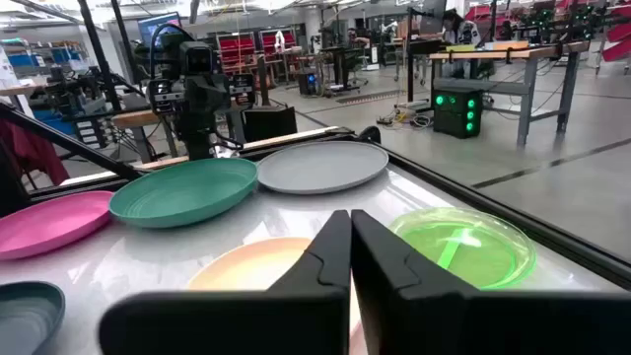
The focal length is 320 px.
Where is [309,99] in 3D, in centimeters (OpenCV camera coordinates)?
(-9.9, -128.5, 524.5)

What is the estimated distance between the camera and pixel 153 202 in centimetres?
59.5

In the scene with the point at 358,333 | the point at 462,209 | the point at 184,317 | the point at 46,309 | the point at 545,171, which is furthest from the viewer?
the point at 545,171

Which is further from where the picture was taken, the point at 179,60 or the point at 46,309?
the point at 179,60

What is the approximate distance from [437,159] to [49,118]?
2.961 metres

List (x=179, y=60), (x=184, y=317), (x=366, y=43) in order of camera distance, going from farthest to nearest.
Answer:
1. (x=366, y=43)
2. (x=179, y=60)
3. (x=184, y=317)

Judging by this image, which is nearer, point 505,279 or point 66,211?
point 505,279

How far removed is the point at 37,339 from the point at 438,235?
1.457 feet

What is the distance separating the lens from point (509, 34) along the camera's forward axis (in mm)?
3482

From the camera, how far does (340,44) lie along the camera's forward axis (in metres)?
5.036

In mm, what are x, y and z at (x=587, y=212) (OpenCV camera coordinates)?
(1660, 211, 1940)

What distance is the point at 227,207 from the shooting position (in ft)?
1.669

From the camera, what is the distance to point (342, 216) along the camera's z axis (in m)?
0.101

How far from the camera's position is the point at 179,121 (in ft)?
2.152

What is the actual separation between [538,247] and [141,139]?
1.986 meters

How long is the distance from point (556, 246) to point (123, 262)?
0.531 m

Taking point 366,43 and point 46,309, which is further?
point 366,43

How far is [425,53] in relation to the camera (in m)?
4.023

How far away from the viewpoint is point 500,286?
1.006ft

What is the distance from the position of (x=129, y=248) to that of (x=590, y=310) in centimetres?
52.4

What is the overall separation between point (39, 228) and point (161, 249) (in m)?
0.280

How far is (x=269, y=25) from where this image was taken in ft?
15.581

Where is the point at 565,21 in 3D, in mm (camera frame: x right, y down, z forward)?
(2547, -1594, 3238)
